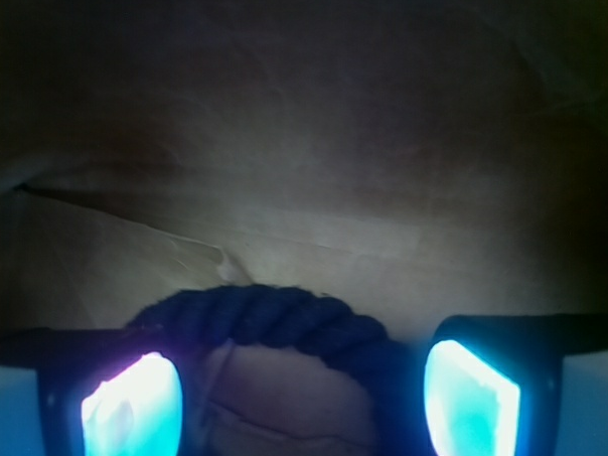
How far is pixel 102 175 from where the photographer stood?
10.8cm

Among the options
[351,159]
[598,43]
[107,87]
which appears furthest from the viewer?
[351,159]

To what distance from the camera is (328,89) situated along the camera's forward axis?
0.076 metres

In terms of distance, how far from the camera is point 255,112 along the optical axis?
85mm

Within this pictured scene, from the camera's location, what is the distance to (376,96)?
0.077m

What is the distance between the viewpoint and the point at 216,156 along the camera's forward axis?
0.101m

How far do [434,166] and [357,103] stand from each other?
30 millimetres

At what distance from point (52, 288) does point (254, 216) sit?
79 mm

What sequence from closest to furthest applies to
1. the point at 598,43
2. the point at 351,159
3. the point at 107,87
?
the point at 598,43, the point at 107,87, the point at 351,159

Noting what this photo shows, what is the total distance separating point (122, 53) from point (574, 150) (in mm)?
104

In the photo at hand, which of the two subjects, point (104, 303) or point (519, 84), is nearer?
point (519, 84)

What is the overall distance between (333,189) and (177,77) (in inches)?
2.12

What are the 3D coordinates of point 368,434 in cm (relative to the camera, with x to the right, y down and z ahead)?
(2.1, 6.5, 10.2)

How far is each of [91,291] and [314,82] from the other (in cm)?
10.1

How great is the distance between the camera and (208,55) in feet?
0.223

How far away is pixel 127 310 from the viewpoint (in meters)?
0.108

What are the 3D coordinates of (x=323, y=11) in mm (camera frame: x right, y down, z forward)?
(4, -39, 59)

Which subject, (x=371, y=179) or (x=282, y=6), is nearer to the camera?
(x=282, y=6)

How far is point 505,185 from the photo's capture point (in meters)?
0.094

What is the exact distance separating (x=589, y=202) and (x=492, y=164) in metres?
0.032

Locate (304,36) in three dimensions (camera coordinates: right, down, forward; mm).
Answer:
(0, -37, 64)

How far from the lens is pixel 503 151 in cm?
8.5
